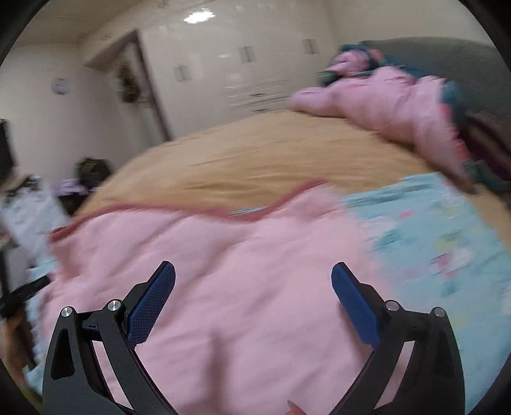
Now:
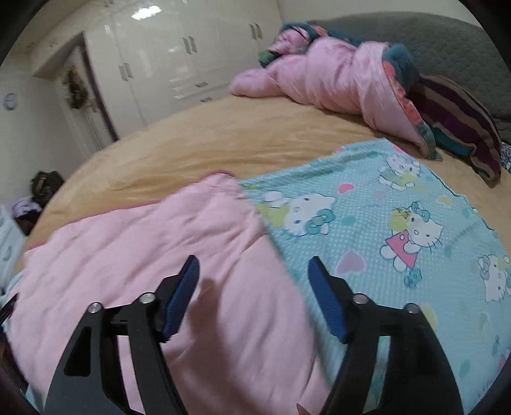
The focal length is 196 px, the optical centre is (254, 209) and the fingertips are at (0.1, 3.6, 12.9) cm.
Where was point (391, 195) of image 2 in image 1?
[440, 223]
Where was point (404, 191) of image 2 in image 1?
[449, 221]
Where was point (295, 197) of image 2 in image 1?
[368, 218]
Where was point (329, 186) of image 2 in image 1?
[393, 211]
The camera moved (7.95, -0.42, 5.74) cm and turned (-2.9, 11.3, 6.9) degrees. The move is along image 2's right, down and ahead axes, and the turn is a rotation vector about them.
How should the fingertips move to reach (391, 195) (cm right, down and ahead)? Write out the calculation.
Same point in image 1: (440, 223)
Lens distortion: too large to triangulate
Depth by eye ~ 24.3 cm
Right of the camera ~ 20.8 cm
Down from the camera ~ -2.2 cm
Offset = (right, down, depth) - fingertips = (20.8, -2.2, 24.3) - (0.1, 3.6, 12.9) = (20.7, -5.8, 11.4) cm
Would the fingertips close on that exact spot? no
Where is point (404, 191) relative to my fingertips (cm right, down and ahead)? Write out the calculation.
Same point in image 1: (449, 221)
Lens distortion: too large to triangulate
Depth by eye ~ 24.1 cm
Right of the camera ~ 23.6 cm
Down from the camera ~ -2.9 cm
Offset = (right, down, depth) - fingertips = (23.6, -2.9, 24.1) - (0.1, 3.6, 12.9) = (23.5, -6.5, 11.2) cm
Would the fingertips close on that exact spot? no
